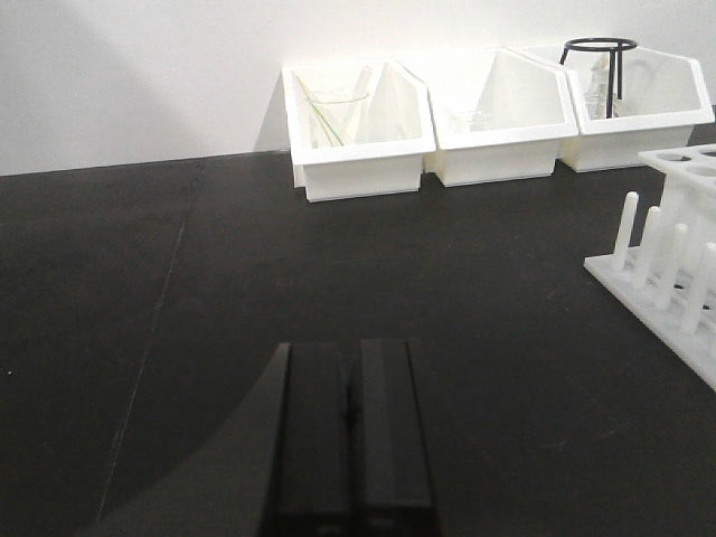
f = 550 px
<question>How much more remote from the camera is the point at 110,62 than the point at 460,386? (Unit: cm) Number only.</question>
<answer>37.3</answer>
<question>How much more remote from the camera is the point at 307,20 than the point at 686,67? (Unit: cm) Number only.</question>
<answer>9.5</answer>
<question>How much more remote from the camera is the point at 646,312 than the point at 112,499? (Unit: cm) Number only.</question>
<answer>9.9</answer>
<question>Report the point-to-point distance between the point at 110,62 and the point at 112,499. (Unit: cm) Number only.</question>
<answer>59.9</answer>
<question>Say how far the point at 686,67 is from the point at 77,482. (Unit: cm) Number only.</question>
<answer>71.8</answer>
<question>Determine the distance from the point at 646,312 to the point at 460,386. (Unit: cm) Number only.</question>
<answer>15.4</answer>
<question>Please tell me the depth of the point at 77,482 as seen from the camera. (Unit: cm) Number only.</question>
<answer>30.2</answer>
